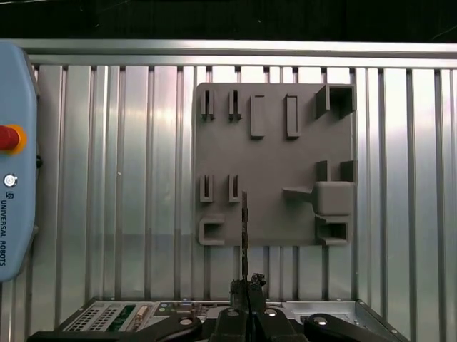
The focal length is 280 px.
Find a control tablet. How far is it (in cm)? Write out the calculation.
Pixel: (15, 206)
Endpoints: (18, 48), (18, 273)
Size in pixels = 273 − 48 = 225 px
Physical size ≈ 27.8 cm
Distance = focal length × physical size ÷ size in pixels = 280 × 27.8 ÷ 225 = 34.6 cm
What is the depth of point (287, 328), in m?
0.102
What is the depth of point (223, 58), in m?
0.388
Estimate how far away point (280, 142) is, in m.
0.377
